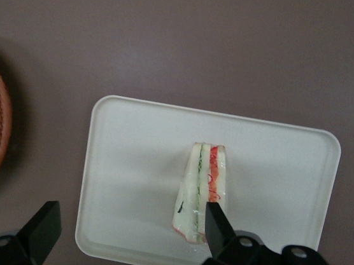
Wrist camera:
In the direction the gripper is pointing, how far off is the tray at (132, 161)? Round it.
roughly 0.22 meters
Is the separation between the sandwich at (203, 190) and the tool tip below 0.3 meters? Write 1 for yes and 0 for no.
1
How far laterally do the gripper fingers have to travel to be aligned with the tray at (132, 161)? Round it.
0.02 meters to the left
